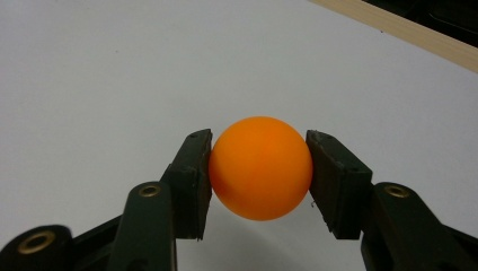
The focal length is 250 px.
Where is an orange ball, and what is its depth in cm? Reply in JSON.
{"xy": [260, 159], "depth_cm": 8.2}
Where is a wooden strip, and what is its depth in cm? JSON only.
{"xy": [453, 50], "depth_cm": 25.4}
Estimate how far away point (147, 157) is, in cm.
17.0
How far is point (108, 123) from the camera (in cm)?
18.2
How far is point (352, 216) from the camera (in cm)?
7.5
